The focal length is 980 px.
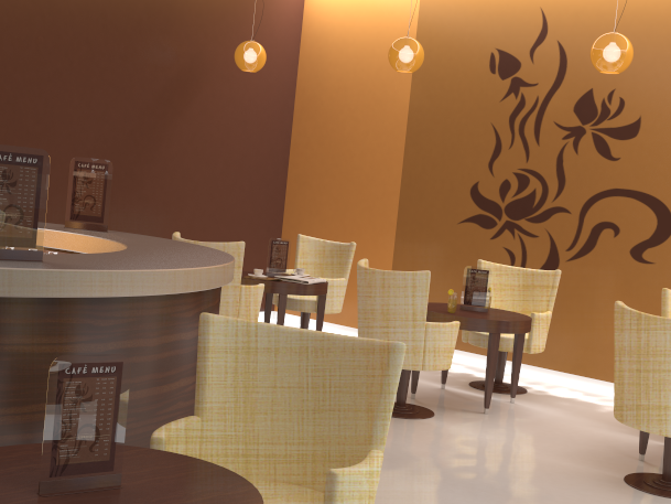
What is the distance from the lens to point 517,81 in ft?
28.9

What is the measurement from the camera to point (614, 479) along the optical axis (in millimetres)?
5543

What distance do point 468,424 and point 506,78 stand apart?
12.0ft

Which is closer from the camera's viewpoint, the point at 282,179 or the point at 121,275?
the point at 121,275

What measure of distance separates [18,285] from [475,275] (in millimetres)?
4494

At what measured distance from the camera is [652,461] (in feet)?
19.8

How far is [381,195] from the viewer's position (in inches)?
385

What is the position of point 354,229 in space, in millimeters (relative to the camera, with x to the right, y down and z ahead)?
(193, -226, 9988)

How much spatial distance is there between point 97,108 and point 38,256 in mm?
5001

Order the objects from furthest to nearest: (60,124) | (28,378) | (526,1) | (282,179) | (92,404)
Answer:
(282,179) > (526,1) > (60,124) > (28,378) > (92,404)

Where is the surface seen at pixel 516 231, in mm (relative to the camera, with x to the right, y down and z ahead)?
(1636, -190, 8800)

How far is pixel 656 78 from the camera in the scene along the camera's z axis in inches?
315

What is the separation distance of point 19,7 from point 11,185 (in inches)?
173

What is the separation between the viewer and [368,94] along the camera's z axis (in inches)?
390

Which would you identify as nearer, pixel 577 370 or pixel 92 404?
pixel 92 404

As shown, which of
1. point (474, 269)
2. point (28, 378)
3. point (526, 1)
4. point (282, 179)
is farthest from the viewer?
point (282, 179)

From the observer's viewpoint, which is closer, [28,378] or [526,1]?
[28,378]

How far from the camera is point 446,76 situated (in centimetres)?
931

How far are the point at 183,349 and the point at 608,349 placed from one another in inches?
200

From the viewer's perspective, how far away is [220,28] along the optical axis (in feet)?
31.4

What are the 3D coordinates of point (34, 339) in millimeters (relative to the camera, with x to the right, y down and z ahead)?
(-1057, 306, 3466)

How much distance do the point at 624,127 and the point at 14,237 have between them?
591cm

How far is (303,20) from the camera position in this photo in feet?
34.4
